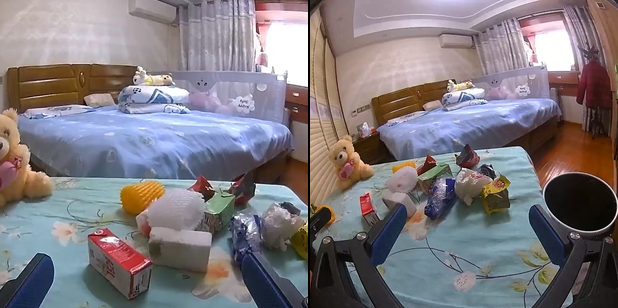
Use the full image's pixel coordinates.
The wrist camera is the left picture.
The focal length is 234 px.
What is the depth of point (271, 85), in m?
1.771
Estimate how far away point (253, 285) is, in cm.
9.7
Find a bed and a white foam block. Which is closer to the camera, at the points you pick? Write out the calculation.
Bed: at (153, 139), depth ≈ 79.2 cm
White foam block: at (180, 248), depth ≈ 30.3 cm
Comparison: 30.3 < 79.2
Closer to the camera: white foam block
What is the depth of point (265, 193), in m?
0.522
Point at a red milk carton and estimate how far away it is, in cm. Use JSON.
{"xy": [120, 262], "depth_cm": 26.6}
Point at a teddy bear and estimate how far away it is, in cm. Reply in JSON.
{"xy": [0, 160], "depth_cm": 42.8}
